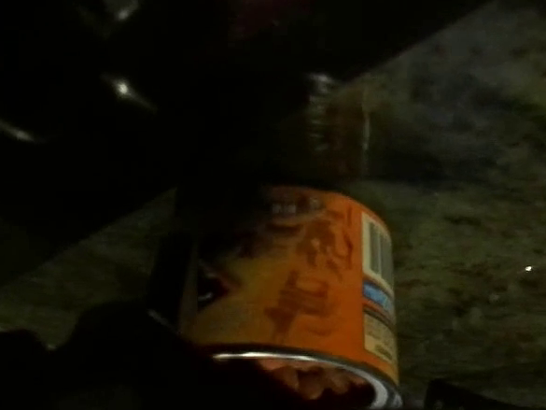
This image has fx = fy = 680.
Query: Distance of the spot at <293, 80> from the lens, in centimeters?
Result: About 18.5 cm from the camera.
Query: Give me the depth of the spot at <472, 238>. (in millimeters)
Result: It's roughly 258 mm from the lens.
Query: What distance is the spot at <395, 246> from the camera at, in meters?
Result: 0.267 m from the camera.
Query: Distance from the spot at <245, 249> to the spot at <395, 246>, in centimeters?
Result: Roughly 7.3 cm.
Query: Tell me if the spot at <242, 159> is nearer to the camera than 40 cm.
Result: yes
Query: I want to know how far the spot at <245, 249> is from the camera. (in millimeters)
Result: I'd estimate 219 mm.
